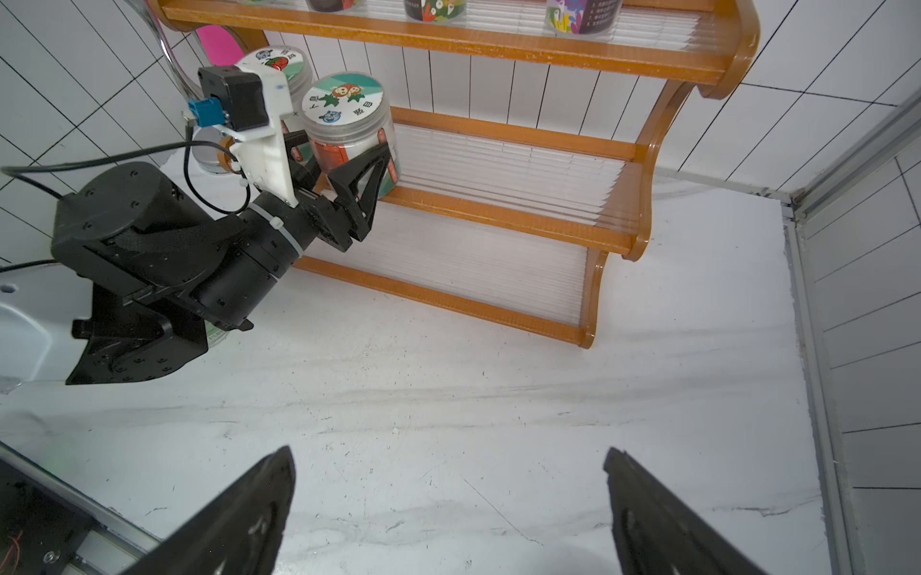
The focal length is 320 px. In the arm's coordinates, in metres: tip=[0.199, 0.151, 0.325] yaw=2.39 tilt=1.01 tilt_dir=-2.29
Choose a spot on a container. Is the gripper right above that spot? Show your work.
Container: pixel (347, 106)
Where the gripper would land: (461, 492)
Offset right in the picture ≈ -0.097 m
Offset up in the picture ≈ 0.277 m
Picture right, in the arm's axes = (cos(yaw), sin(yaw)) = (cos(2.39), sin(2.39)) = (-0.731, 0.683)
Picture up, in the arm's axes = (-sin(yaw), cos(yaw)) = (-0.683, -0.731)
Move = offset right * picture right + offset up * picture up = -0.097 * (-0.731, 0.683) + 0.277 * (-0.683, -0.731) = (-0.118, -0.269) m
Target = tip + move = (0.199, 0.151) + (-0.118, -0.269) = (0.081, -0.118) m
Length of the move = sqrt((-0.118)^2 + (-0.269)^2) = 0.294 m
Lined up (within 0.02 m)? 0.294 >= 0.02, so no
